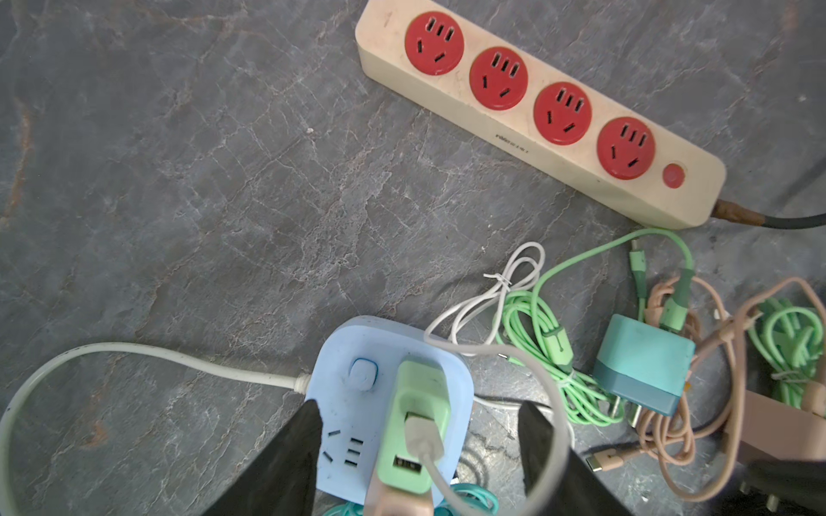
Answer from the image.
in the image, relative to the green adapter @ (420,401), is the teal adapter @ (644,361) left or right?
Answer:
Right
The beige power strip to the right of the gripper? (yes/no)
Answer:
Yes
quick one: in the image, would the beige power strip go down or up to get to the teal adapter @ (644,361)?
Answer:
Down
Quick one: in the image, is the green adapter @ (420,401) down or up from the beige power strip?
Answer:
Down
